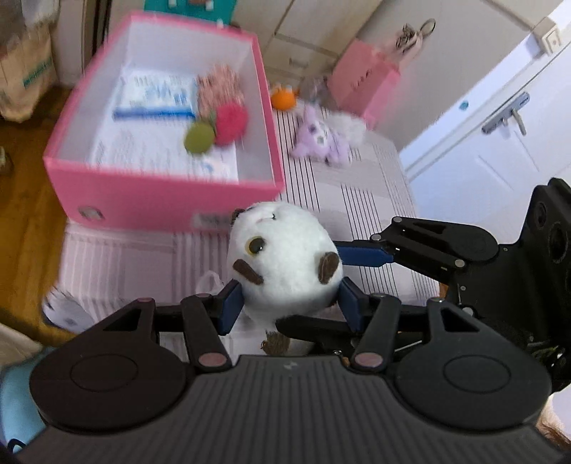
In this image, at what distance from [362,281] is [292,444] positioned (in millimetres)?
352

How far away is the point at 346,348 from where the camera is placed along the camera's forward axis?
122 millimetres

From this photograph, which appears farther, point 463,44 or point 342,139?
point 463,44

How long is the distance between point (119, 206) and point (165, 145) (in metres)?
0.137

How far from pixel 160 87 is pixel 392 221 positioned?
35.1 cm

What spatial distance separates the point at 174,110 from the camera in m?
0.322

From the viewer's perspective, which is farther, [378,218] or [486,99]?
[486,99]

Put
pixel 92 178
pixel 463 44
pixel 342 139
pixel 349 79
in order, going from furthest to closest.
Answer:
pixel 349 79
pixel 463 44
pixel 342 139
pixel 92 178

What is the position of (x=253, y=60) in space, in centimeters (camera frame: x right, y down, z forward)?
(-5.1, -23.2, 33.4)

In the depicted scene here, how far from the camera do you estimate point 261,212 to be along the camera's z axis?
6.35 inches

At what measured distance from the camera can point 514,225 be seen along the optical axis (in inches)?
44.04

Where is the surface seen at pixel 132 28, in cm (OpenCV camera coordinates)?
(-23.0, -28.3, 26.4)

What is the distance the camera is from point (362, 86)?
2.819 ft

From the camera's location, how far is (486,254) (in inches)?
5.66

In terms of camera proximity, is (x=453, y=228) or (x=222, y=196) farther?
(x=222, y=196)

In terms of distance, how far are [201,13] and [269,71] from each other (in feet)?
1.777

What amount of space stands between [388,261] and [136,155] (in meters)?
0.298

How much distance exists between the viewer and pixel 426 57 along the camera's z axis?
68.3 centimetres

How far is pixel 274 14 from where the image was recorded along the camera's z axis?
84.4cm

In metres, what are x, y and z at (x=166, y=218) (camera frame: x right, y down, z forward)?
(-0.115, -0.002, 0.235)

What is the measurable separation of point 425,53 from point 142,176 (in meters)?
0.934

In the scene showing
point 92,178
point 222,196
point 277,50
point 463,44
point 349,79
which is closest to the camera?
point 92,178

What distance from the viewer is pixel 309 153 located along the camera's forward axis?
41.3 cm
